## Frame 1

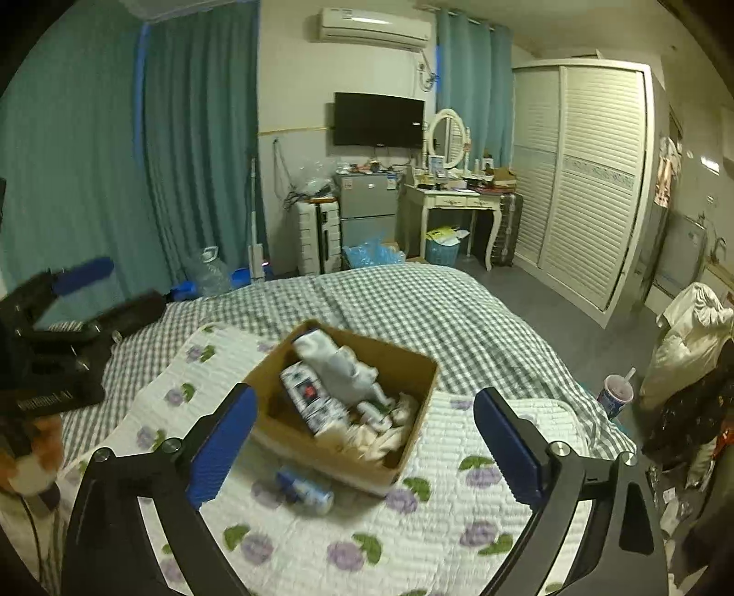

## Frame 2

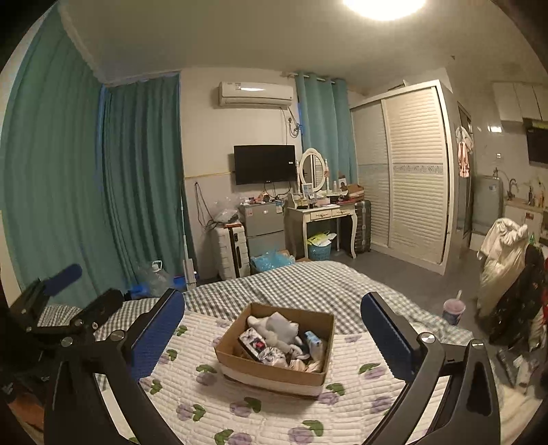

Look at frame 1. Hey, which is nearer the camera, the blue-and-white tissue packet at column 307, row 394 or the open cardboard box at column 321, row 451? open cardboard box
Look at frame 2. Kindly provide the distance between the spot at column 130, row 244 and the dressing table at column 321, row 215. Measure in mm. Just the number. 2131
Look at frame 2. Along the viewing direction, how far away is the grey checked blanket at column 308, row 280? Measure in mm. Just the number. 778
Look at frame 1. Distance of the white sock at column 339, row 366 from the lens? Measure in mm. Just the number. 364
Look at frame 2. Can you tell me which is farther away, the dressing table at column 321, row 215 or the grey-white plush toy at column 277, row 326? dressing table
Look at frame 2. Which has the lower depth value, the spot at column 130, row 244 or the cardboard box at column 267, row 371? cardboard box at column 267, row 371
